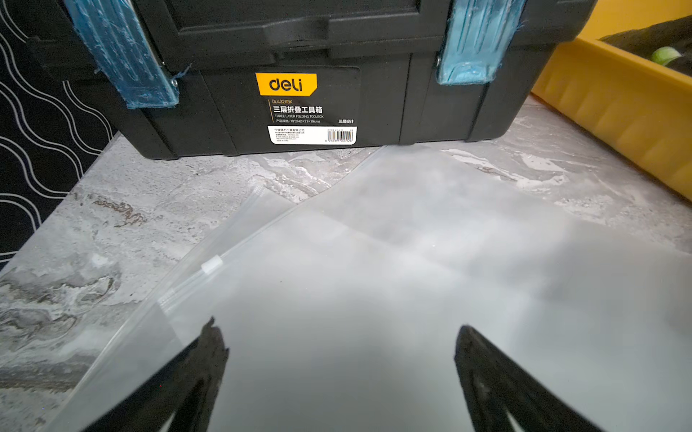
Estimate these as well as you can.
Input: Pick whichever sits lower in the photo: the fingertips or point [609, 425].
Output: Point [609, 425]
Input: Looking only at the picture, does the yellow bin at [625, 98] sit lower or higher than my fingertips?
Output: Higher
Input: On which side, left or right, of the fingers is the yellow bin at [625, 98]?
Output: Right
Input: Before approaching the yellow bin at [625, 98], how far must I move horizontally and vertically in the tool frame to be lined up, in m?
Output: 0.233 metres to the right, 0.072 metres up
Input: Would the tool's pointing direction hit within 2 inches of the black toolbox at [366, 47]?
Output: No
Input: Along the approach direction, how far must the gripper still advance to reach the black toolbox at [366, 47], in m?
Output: 0.137 metres
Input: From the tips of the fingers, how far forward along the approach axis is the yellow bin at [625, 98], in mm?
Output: 150 millimetres
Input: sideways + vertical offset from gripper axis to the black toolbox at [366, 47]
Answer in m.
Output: 0.018 metres to the right, 0.104 metres up
